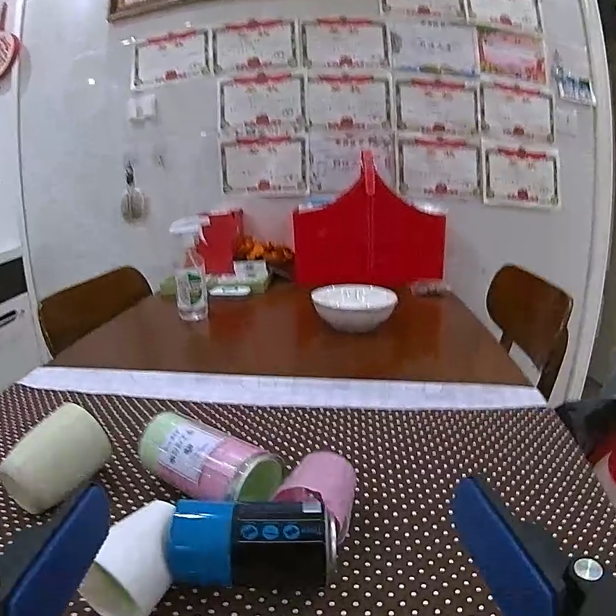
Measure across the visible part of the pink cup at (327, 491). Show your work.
True size ≈ 5.8 cm
Endpoints: (294, 468), (352, 510)
Apparent size = √((352 − 294)² + (510 − 468)²) = 72 px
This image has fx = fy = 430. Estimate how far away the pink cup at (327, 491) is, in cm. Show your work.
Distance from the camera = focal length × true size / apparent size = 430 × 5.8 / 72 = 34.6 cm
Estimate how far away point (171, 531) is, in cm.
27.7
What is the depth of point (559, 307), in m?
0.772
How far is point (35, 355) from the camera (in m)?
1.567
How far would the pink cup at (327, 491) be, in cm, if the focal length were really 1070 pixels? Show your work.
Distance from the camera = focal length × true size / apparent size = 1070 × 5.8 / 72 = 86.2 cm
